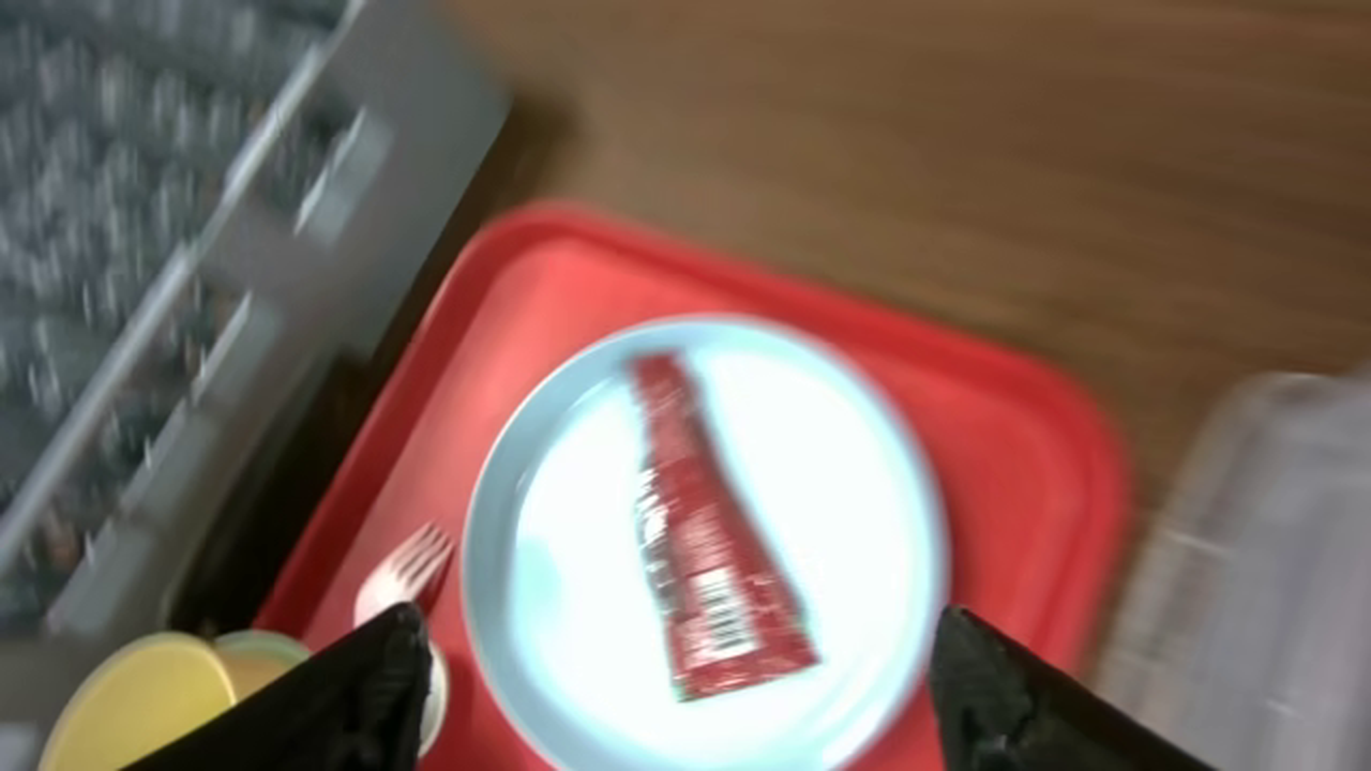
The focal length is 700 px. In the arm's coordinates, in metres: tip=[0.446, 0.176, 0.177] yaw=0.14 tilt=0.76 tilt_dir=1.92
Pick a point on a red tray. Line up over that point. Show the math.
Red tray: at (564, 277)
Spot straight below the gripper: (770, 620)
Offset right in the picture ≈ -0.094 m
Offset up in the picture ≈ 0.155 m
Picture right, in the arm's axes = (cos(yaw), sin(yaw)) = (cos(0.14), sin(0.14)) = (0.990, 0.140)
Picture up, in the arm's axes = (-sin(yaw), cos(yaw)) = (-0.140, 0.990)
Move = offset right · picture right + offset up · picture up = -0.094 · (0.990, 0.140) + 0.155 · (-0.140, 0.990) = (-0.115, 0.140) m
New position = tip + move = (0.446, 0.176) + (-0.115, 0.140) = (0.331, 0.316) m
Distance to move = √((-0.115)² + 0.140²) = 0.181 m
Lined up to begin with (within 0.02 m)? 0.181 ≥ 0.02, so no
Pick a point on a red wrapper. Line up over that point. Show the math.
Red wrapper: at (725, 596)
Spot straight below the gripper: (770, 620)
Offset right in the picture ≈ -0.017 m
Offset up in the picture ≈ 0.008 m
Picture right, in the arm's axes = (cos(yaw), sin(yaw)) = (cos(0.14), sin(0.14)) = (0.990, 0.140)
Picture up, in the arm's axes = (-sin(yaw), cos(yaw)) = (-0.140, 0.990)
Move = offset right · picture right + offset up · picture up = -0.017 · (0.990, 0.140) + 0.008 · (-0.140, 0.990) = (-0.018, 0.006) m
New position = tip + move = (0.446, 0.176) + (-0.018, 0.006) = (0.428, 0.182) m
Distance to move = √((-0.018)² + 0.006²) = 0.019 m
Lined up to begin with (within 0.02 m)? 0.019 < 0.02, so yes
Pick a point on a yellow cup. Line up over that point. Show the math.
Yellow cup: at (159, 688)
Spot straight below the gripper: (770, 620)
Offset right in the picture ≈ -0.190 m
Offset up in the picture ≈ -0.022 m
Picture right, in the arm's axes = (cos(yaw), sin(yaw)) = (cos(0.14), sin(0.14)) = (0.990, 0.140)
Picture up, in the arm's axes = (-sin(yaw), cos(yaw)) = (-0.140, 0.990)
Move = offset right · picture right + offset up · picture up = -0.190 · (0.990, 0.140) + (-0.022) · (-0.140, 0.990) = (-0.185, -0.048) m
New position = tip + move = (0.446, 0.176) + (-0.185, -0.048) = (0.261, 0.128) m
Distance to move = √((-0.185)² + (-0.048)²) = 0.191 m
Lined up to begin with (within 0.02 m)? 0.191 ≥ 0.02, so no
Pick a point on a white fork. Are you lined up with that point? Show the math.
White fork: at (401, 579)
Spot straight below the gripper: (770, 620)
Offset right in the picture ≈ -0.158 m
Offset up in the picture ≈ 0.015 m
Picture right, in the arm's axes = (cos(yaw), sin(yaw)) = (cos(0.14), sin(0.14)) = (0.990, 0.140)
Picture up, in the arm's axes = (-sin(yaw), cos(yaw)) = (-0.140, 0.990)
Move = offset right · picture right + offset up · picture up = -0.158 · (0.990, 0.140) + 0.015 · (-0.140, 0.990) = (-0.159, -0.007) m
New position = tip + move = (0.446, 0.176) + (-0.159, -0.007) = (0.287, 0.169) m
Distance to move = √((-0.159)² + (-0.007)²) = 0.159 m
Lined up (within 0.02 m)? 0.159 ≥ 0.02, so no
